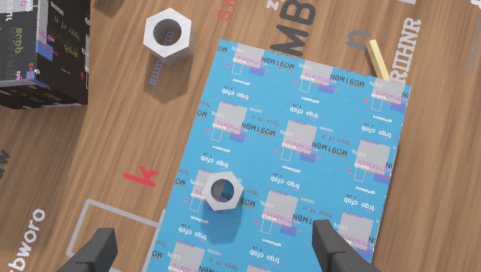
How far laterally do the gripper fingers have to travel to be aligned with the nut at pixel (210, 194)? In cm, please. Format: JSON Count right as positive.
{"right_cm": -0.5}
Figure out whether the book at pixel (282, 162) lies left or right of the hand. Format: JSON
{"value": "right"}
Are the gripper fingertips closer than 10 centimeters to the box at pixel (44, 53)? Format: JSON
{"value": false}
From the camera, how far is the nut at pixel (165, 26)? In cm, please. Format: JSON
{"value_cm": 28.9}
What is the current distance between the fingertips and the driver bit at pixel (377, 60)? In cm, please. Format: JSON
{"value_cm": 19.7}
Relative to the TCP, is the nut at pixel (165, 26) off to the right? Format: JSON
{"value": false}
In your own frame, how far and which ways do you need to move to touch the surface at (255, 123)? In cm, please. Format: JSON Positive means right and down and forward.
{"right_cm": 2.8, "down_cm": -3.6, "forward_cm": 9.2}
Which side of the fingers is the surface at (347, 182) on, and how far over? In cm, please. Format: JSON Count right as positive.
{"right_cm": 9.3}
